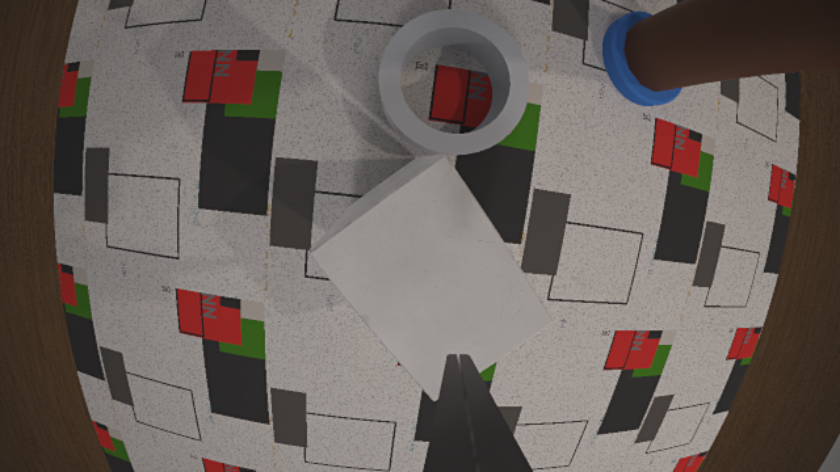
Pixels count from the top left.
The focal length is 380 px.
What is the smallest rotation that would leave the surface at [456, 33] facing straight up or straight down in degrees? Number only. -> 89
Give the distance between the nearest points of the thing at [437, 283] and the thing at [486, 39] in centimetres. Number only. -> 0.7
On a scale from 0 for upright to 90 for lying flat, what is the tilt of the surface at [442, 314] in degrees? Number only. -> 90
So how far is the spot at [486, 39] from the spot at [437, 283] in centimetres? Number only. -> 18.4
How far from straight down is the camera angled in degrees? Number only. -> 12
